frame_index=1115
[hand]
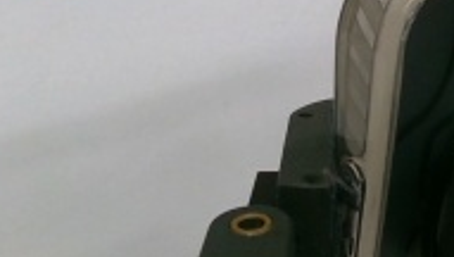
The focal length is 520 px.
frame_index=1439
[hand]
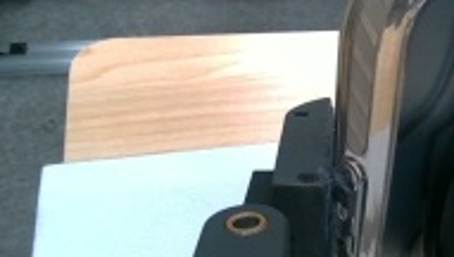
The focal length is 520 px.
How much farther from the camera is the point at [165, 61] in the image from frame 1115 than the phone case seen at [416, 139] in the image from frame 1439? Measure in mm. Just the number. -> 237
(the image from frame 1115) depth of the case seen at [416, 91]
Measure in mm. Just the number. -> 72
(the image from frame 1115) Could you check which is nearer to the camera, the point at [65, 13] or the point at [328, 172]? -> point at [328, 172]
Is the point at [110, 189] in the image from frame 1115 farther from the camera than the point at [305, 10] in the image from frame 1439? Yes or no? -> no
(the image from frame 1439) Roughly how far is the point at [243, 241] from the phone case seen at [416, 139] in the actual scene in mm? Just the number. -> 30
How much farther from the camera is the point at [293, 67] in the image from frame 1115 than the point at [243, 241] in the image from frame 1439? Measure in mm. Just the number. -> 249
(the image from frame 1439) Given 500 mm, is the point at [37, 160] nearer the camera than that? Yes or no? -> no
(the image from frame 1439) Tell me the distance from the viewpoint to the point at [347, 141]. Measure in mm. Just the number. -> 79
